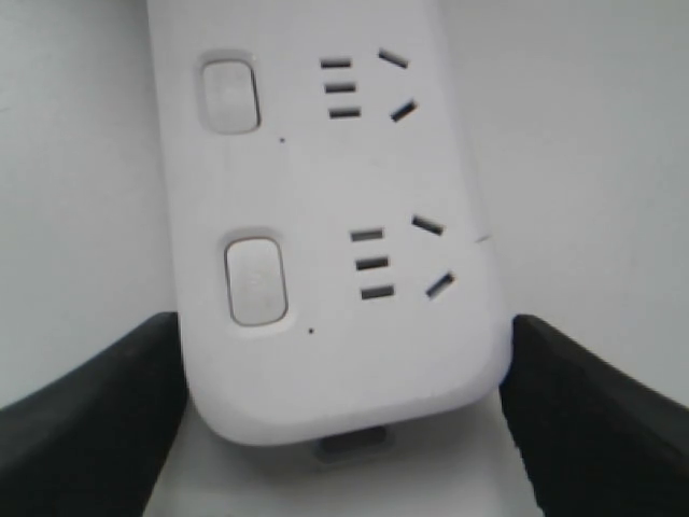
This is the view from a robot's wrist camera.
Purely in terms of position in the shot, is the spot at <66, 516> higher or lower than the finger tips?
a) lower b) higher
a)
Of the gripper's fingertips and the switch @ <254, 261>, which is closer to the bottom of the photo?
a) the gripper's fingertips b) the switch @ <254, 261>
a)
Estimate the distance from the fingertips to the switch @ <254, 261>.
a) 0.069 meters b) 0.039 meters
b)
